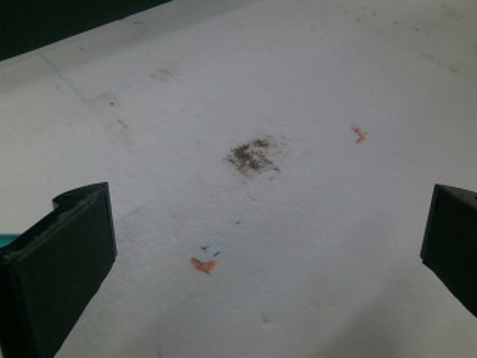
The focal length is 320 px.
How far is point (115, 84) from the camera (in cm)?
17.4
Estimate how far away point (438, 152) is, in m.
0.161
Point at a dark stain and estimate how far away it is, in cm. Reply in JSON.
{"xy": [249, 160], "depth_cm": 15.1}
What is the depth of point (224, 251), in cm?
12.5
